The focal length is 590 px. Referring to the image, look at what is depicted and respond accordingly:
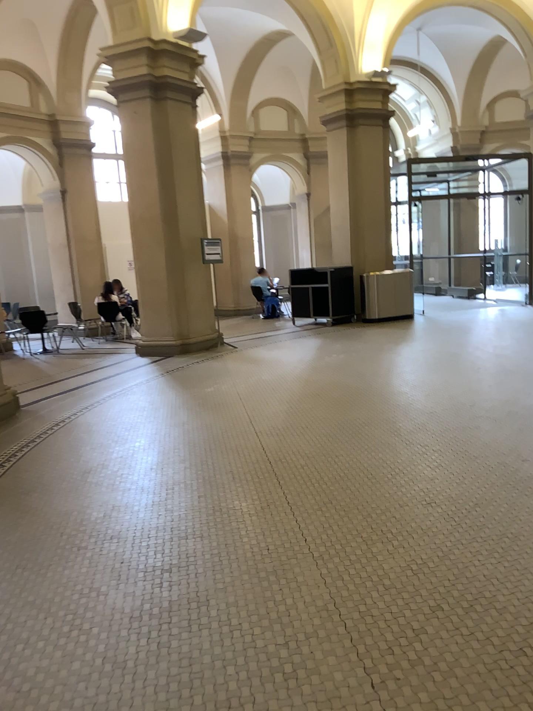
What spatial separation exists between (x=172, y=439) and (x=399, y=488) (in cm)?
201

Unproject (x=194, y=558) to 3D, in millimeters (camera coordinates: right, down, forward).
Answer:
(-352, 984, 2840)

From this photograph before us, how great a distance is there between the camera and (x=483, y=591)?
240cm

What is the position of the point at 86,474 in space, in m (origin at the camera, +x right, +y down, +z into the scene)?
(-1.26, 0.84, 4.10)

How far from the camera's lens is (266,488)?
3.63m

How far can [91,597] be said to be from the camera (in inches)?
101

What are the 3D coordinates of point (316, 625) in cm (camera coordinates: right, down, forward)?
(19, 104, 226)

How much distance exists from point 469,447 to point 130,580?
253 cm

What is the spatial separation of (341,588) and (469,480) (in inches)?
55.0

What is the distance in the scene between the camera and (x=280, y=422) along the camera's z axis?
4.98 metres

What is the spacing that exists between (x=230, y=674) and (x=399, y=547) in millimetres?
1098

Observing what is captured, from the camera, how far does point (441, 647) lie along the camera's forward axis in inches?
82.4

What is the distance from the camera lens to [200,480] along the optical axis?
3.84 meters

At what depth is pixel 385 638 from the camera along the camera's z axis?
2154mm

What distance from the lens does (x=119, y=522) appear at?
3.31 metres

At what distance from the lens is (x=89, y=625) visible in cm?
237
